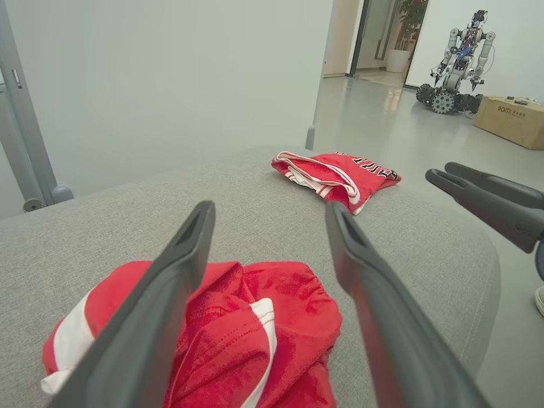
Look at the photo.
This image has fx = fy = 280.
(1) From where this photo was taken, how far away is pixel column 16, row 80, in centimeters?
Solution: 48.4 centimeters
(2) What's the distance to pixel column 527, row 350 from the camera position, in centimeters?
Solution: 63.0 centimeters
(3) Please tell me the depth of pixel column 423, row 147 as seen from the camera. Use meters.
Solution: 1.979 meters
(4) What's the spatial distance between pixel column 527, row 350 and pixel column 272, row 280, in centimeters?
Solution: 74.7 centimeters
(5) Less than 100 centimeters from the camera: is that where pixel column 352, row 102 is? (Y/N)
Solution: N
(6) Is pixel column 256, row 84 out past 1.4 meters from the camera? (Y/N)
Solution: N
